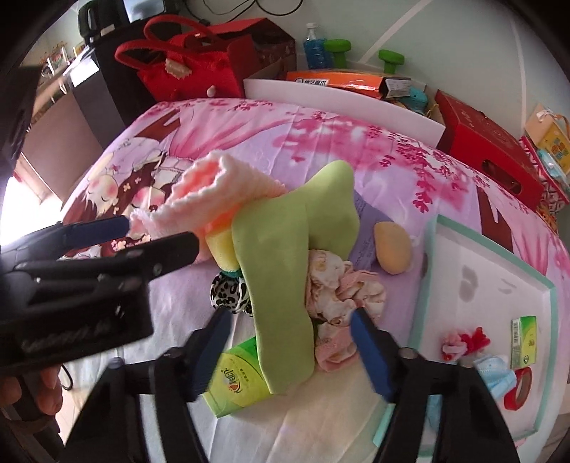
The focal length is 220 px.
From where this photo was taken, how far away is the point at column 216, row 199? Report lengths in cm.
11.5 cm.

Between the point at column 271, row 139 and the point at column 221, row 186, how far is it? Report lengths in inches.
8.6 in.

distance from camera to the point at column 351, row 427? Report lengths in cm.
13.1 cm.

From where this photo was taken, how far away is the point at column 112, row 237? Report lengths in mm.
132 mm.

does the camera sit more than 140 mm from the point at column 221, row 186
No.

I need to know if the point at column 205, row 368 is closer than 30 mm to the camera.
No.

